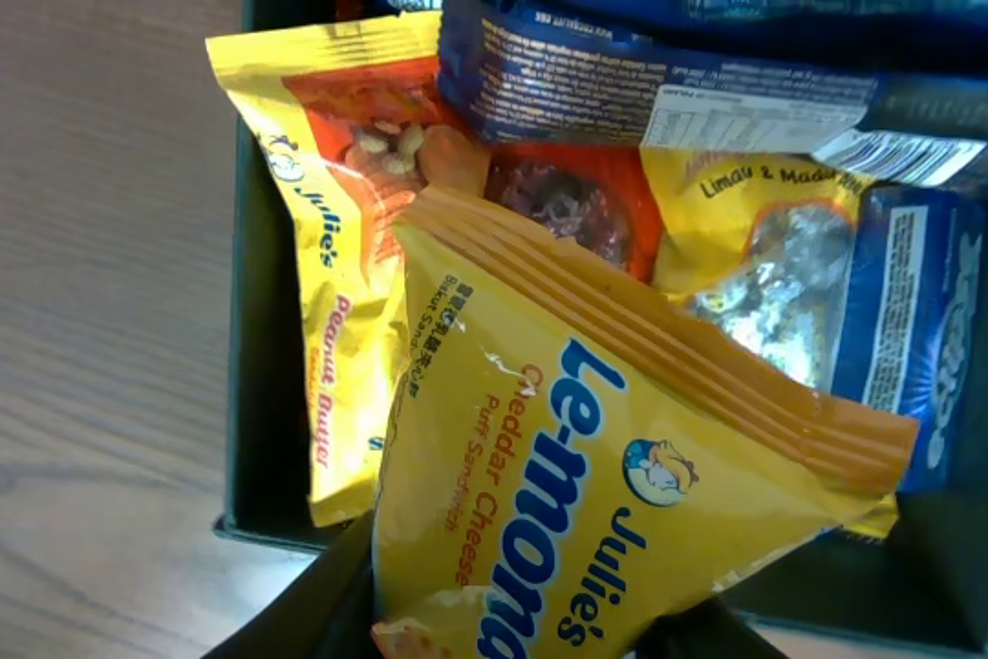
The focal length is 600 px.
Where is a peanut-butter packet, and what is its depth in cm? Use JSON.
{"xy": [319, 275], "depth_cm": 14.0}
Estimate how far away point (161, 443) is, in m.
0.24
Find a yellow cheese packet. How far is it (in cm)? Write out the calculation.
Pixel: (602, 495)
Opposite edges: (391, 417), (909, 455)
Span in the image = sqrt((909 - 391)**2 + (455 - 417)**2) = 519 px
Physical span ~ 5.8 cm
Depth = focal length * physical span / span in the image = 600 * 5.8 / 519 = 6.7 cm
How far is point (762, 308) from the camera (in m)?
0.16
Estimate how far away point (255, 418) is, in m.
0.15
